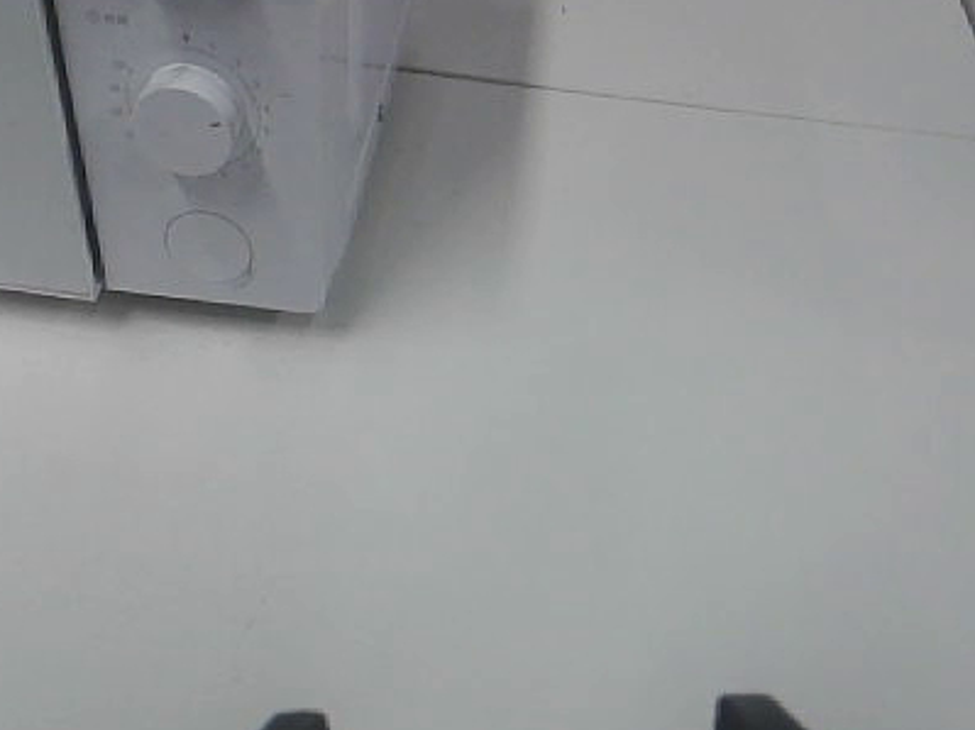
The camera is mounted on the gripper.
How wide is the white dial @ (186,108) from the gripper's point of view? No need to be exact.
4 centimeters.
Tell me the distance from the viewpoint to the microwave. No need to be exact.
46 centimeters.
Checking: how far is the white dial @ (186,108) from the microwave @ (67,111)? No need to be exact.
6 centimeters.
